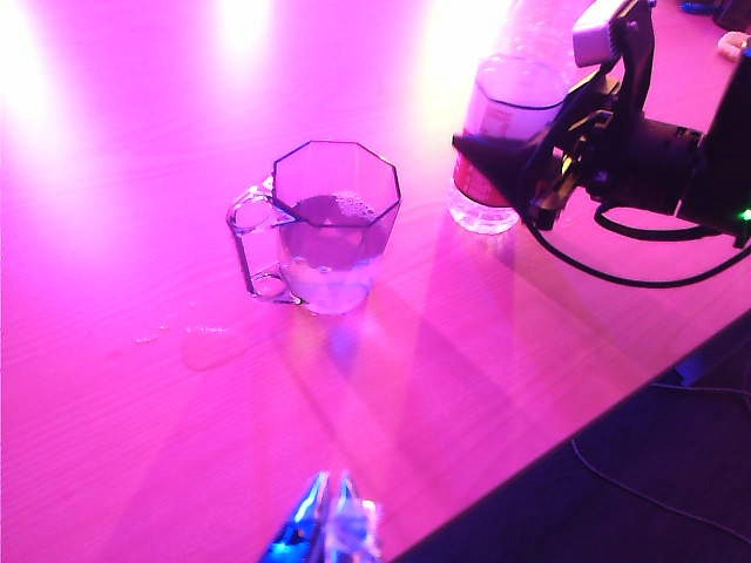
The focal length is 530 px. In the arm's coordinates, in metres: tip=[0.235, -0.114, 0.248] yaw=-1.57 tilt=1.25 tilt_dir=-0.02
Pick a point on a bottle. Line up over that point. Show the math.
Bottle: pixel (522, 82)
Where the gripper would land: below the image
Gap right in the image ≈ 0.103 m
Gap up in the image ≈ 0.311 m
Image right, in the arm's axes = (cos(yaw), sin(yaw)) = (cos(-1.57), sin(-1.57)) = (0.001, -1.000)
Image up, in the arm's axes = (-sin(yaw), cos(yaw)) = (1.000, 0.001)
Move = gap right × image right + gap up × image up = 0.103 × (0.001, -1.000) + 0.311 × (1.000, 0.001) = (0.311, -0.103) m
New position = tip + move = (0.235, -0.114) + (0.311, -0.103) = (0.546, -0.217) m
Distance to move = √(0.311² + (-0.103)²) = 0.328 m
Lined up to begin with (within 0.02 m)? 0.328 ≥ 0.02, so no
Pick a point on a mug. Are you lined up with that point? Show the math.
Mug: pixel (330, 198)
Where the gripper would land: below the image
Gap right in the image ≈ -0.023 m
Gap up in the image ≈ 0.259 m
Image right, in the arm's axes = (cos(yaw), sin(yaw)) = (cos(-1.57), sin(-1.57)) = (0.001, -1.000)
Image up, in the arm's axes = (-sin(yaw), cos(yaw)) = (1.000, 0.001)
Move = gap right × image right + gap up × image up = -0.023 × (0.001, -1.000) + 0.259 × (1.000, 0.001) = (0.259, 0.023) m
New position = tip + move = (0.235, -0.114) + (0.259, 0.023) = (0.494, -0.091) m
Distance to move = √(0.259² + 0.023²) = 0.260 m
Lined up (within 0.02 m)? 0.260 ≥ 0.02, so no
